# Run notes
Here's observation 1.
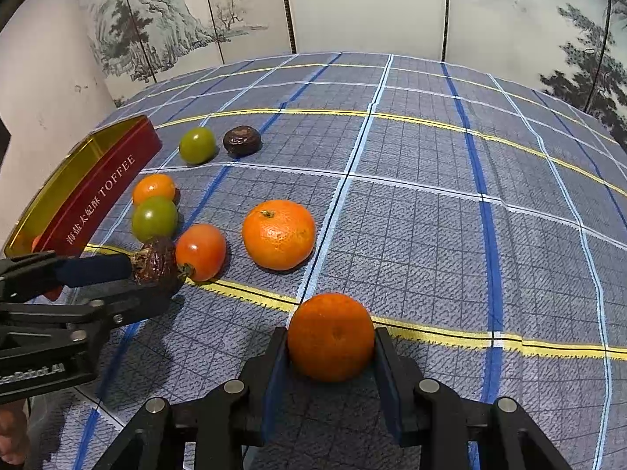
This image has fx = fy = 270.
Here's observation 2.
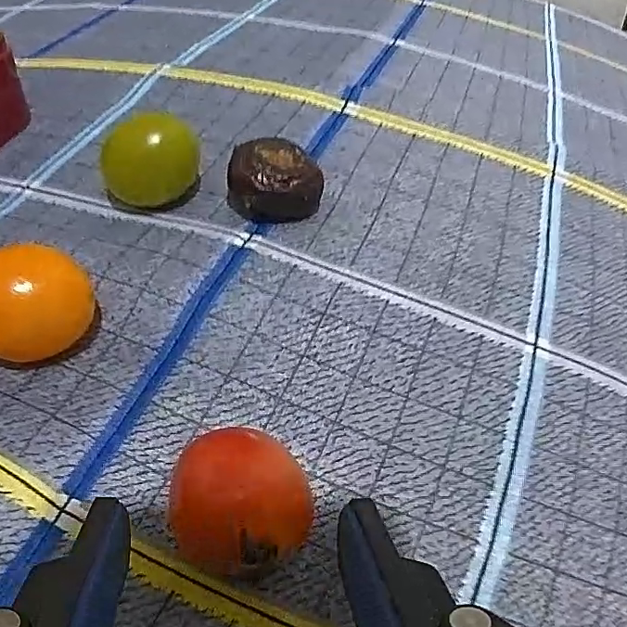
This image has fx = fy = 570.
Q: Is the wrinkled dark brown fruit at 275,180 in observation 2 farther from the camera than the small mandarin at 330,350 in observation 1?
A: yes
